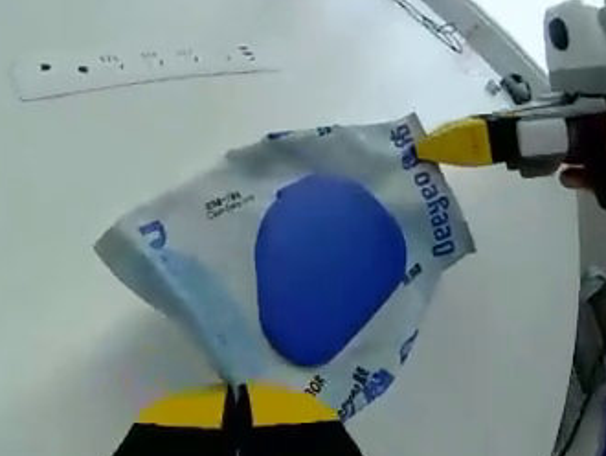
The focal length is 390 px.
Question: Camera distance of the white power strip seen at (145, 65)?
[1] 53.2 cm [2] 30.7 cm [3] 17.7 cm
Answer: 2

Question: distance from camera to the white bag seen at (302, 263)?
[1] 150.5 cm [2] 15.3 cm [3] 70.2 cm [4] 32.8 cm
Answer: 2

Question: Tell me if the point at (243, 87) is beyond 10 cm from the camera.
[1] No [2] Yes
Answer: 2

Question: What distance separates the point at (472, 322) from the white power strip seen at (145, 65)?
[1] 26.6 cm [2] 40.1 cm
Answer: 2

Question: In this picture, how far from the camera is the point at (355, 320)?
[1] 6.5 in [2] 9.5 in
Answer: 1

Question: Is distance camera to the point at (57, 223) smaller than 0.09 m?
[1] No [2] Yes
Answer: 1

